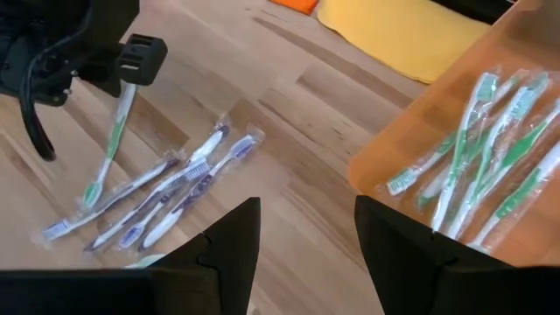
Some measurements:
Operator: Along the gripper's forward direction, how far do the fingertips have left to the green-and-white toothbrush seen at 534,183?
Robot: 0.147 m.
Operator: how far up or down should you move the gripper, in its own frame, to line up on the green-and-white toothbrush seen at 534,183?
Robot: Down: 0.062 m.
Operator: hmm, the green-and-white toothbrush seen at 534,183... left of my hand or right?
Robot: Right.
